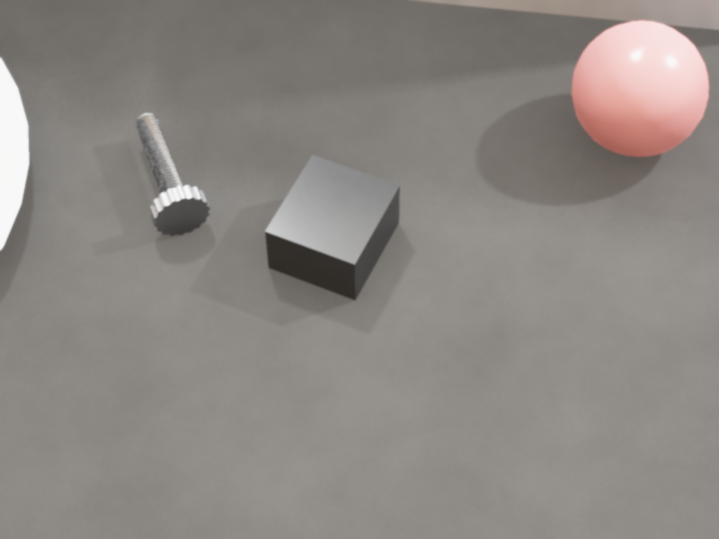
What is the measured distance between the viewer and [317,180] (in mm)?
687

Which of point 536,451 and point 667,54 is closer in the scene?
point 536,451

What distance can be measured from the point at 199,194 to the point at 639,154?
0.184 meters

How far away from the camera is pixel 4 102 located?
72.5 centimetres

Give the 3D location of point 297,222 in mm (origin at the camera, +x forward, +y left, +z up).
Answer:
(675, 25, 19)

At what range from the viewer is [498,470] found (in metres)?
0.637

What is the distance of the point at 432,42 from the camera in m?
0.765

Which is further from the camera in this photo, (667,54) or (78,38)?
(78,38)

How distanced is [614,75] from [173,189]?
18.5 cm

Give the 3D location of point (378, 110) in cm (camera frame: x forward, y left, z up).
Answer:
(74.2, -0.8, 7.0)

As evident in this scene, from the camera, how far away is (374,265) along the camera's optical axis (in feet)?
2.268

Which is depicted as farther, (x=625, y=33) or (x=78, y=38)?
(x=78, y=38)

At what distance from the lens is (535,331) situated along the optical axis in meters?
0.673

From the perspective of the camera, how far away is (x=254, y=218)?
0.707m

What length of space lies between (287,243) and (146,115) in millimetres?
96

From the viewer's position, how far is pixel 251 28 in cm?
77.1
